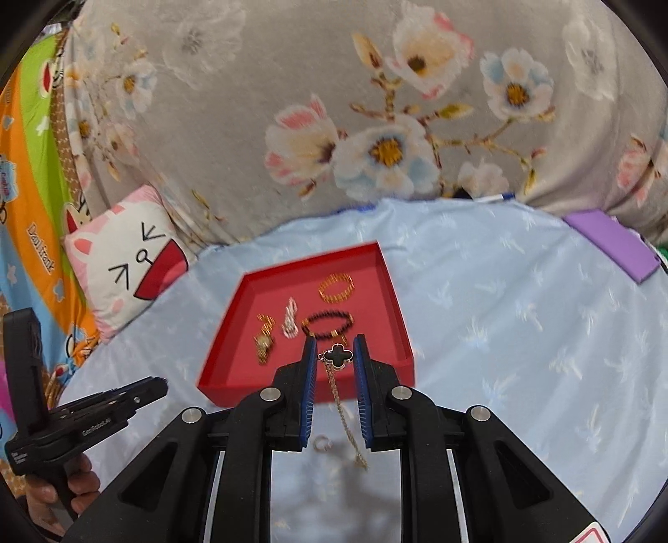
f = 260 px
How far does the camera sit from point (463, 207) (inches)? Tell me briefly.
Close to 17.8 inches.

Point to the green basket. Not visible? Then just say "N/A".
N/A

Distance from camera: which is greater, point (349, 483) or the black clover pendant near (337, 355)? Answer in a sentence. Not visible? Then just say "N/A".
Point (349, 483) is further.

